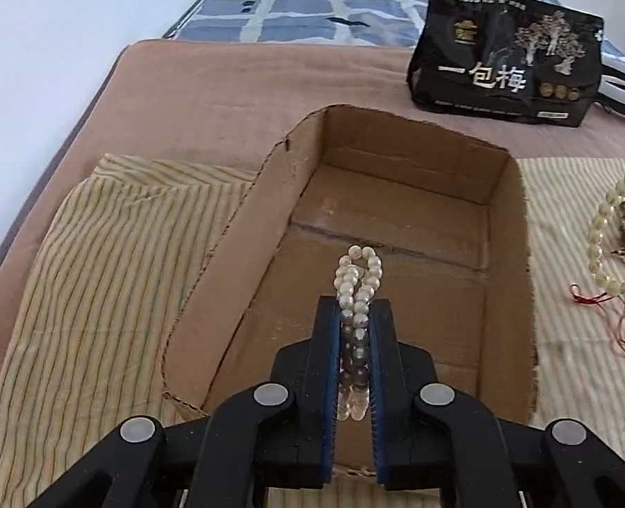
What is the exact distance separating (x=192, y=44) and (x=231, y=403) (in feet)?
1.880

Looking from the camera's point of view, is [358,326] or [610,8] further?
[610,8]

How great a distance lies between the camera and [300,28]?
62.8 cm

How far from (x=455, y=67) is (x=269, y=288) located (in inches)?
12.46

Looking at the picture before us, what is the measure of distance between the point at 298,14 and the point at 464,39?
1.331 ft

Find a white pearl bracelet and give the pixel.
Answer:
[358,275]

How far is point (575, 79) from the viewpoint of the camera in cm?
41.2

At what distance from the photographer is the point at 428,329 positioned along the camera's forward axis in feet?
0.879

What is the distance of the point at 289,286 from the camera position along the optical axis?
289 millimetres

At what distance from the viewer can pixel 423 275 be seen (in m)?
0.296

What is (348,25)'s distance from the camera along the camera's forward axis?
2.117 ft

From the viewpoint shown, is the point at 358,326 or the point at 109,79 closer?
the point at 358,326

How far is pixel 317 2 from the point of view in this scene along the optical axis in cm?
74.5

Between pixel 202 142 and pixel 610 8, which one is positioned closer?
pixel 202 142

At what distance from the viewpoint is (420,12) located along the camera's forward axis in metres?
0.725

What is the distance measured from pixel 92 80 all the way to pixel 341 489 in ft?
1.632

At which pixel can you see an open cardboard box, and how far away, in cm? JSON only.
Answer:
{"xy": [509, 209], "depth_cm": 28.7}

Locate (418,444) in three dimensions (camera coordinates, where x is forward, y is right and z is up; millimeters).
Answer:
(72, 19, -36)

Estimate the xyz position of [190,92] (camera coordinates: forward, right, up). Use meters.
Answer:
(0.460, -0.145, 0.184)
